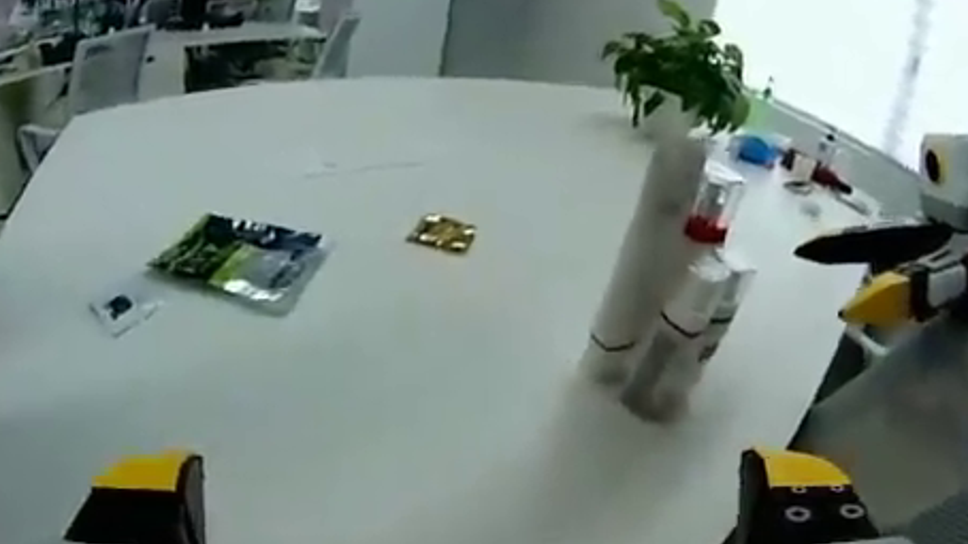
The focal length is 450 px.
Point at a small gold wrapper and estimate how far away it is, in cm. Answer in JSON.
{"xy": [436, 231], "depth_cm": 48.0}
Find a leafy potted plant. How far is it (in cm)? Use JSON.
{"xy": [679, 77], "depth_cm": 91.3}
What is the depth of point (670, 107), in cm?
97.6
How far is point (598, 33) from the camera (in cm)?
270.2
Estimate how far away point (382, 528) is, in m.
0.207
